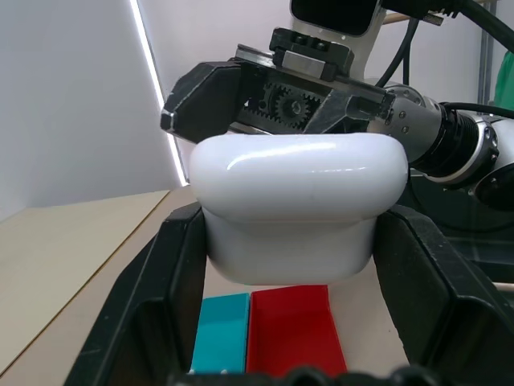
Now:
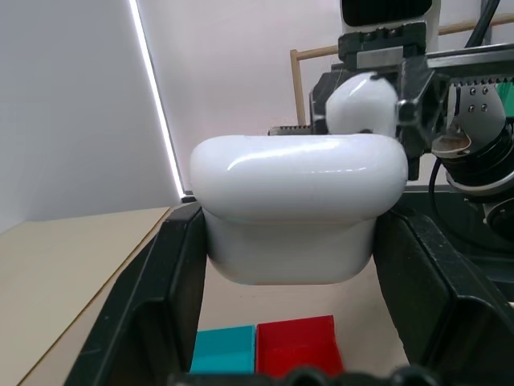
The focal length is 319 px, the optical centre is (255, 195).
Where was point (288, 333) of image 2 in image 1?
[282, 301]
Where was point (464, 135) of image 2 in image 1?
moved
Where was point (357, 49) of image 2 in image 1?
moved
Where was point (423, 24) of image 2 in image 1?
moved
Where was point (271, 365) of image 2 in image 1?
[265, 332]
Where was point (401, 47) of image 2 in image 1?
moved
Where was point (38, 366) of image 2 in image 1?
[38, 338]
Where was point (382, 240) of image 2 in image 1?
on the gripper
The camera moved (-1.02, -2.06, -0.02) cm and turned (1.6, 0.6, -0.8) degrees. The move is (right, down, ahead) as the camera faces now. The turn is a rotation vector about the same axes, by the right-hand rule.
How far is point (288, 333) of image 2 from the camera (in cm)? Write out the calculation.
Match in image 1: (282, 301)
Lens distortion: small
Without the rotation = (282, 301) rotated by (-1.6, -0.6, 0.8) degrees = (277, 311)
Disparity in y = 311 − 333 = -22 px
Pixels from centre = 311 − 195 = 116 px
Depth = (focal length × move down − pixels from centre × move ahead) / disparity = (319 × (-2.06) − 116 × (-0.02)) / (-22) = (-657.14 − (-2.32)) / (-22) = -654.82 / (-22) = 29.8 cm
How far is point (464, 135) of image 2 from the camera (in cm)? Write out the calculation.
Match in image 1: it moved, so can't triangulate
Estimated depth ≈ 24.1 cm
